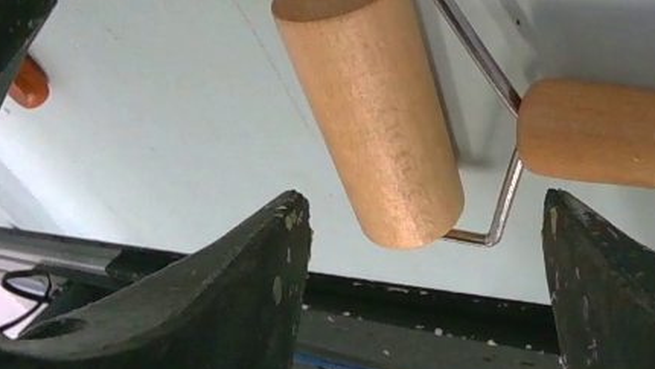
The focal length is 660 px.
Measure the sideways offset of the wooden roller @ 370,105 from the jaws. left by 16 millimetres
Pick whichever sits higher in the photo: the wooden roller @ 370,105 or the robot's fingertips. the wooden roller @ 370,105
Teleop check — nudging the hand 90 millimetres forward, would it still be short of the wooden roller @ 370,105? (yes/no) no
